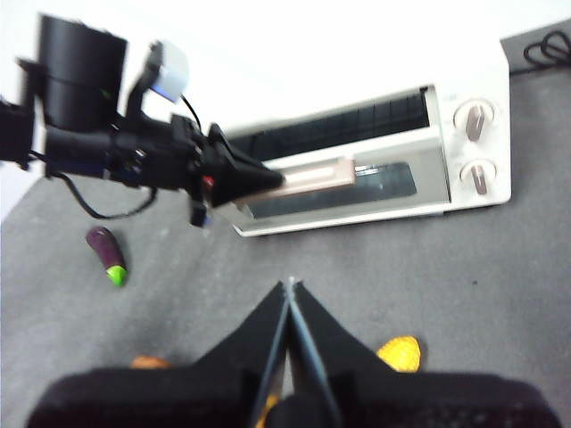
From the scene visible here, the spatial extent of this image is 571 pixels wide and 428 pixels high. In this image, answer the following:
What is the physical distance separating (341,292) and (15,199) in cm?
100.0

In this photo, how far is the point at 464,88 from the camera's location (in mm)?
375

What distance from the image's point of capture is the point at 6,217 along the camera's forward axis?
99.7cm

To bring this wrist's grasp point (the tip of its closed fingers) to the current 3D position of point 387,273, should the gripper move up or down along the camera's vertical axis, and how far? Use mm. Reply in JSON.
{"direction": "down", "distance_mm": 48}

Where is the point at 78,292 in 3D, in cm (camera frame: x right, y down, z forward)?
(-36.3, 13.5, 68.6)

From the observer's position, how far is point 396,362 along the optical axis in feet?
1.230

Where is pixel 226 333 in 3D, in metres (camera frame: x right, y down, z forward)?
(-0.085, 0.156, 0.516)

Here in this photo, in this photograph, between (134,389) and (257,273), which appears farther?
(257,273)

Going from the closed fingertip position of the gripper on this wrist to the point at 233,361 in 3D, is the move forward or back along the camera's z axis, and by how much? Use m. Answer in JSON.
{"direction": "back", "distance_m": 0.053}

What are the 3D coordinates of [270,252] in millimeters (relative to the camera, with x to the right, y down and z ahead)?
(-32, 59, 588)

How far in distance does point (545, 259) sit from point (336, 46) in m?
0.342

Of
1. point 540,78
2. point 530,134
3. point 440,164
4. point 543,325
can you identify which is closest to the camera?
point 543,325

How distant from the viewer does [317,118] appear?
42.1 centimetres

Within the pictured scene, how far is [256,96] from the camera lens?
1.598ft

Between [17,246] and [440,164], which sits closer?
[440,164]

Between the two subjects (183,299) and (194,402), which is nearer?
(194,402)

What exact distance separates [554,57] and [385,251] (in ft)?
1.357

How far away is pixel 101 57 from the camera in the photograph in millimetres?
312

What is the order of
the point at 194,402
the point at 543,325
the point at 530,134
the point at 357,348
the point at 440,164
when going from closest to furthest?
the point at 194,402 → the point at 357,348 → the point at 543,325 → the point at 440,164 → the point at 530,134

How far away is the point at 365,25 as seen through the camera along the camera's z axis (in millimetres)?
516

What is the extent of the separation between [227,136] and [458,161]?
25.8cm

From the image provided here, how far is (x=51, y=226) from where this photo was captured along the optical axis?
0.881 m

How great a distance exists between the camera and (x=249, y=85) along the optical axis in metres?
0.519

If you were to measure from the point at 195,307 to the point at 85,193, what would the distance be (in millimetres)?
532

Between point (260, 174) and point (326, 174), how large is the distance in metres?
0.074

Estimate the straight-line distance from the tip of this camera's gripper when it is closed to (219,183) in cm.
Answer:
28.2

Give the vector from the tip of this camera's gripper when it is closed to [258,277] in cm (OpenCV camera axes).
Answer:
(-4.8, 6.5, 42.9)
